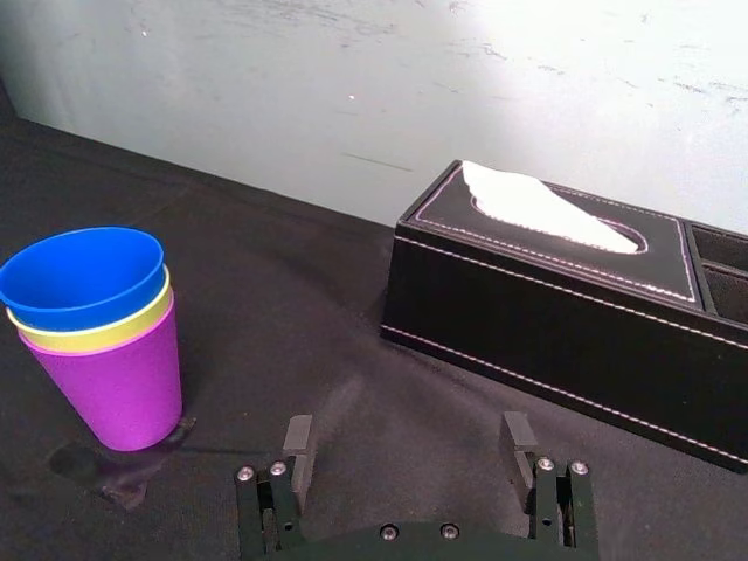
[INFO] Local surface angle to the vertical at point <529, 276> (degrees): 2
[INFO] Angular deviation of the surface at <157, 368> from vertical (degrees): 6
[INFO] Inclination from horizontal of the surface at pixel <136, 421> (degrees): 83
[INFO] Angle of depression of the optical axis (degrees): 36
